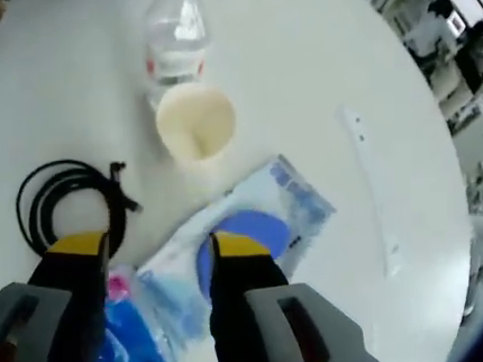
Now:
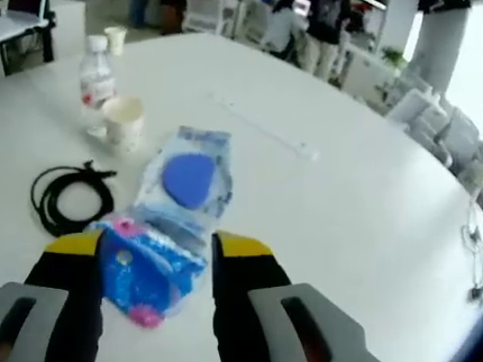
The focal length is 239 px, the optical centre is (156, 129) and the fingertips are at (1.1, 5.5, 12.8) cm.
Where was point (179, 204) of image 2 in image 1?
[200, 288]
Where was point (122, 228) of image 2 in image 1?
[114, 284]
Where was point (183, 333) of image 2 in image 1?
out of view
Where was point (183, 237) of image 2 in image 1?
[178, 337]
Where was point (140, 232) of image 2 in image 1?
[130, 303]
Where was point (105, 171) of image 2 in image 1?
[128, 198]
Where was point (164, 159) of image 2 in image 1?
[225, 209]
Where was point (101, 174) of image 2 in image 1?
[123, 199]
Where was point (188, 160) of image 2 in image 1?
[258, 221]
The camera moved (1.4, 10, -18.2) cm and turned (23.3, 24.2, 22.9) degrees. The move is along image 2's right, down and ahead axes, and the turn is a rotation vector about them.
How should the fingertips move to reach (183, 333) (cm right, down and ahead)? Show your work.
Match in image 1: out of view, so can't triangulate
Estimated depth ≈ 18.1 cm
Right of the camera ≈ 2.8 cm
Down from the camera ≈ 21.5 cm
From the fingertips = (right, down, depth) - fingertips = (2.8, 21.5, 18.1) - (1.1, 5.5, 12.8) = (1.7, 16.0, 5.3) cm
Is that point where the fingertips would close? no
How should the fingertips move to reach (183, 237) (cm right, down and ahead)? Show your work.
Match in image 1: (178, 337)
Lens distortion: too large to triangulate
Estimated depth ≈ 27.1 cm
Right of the camera ≈ 3.3 cm
Down from the camera ≈ 13.4 cm
From the fingertips = (right, down, depth) - fingertips = (3.3, 13.4, 27.1) - (1.1, 5.5, 12.8) = (2.2, 7.9, 14.3) cm
Is that point where the fingertips would close? no
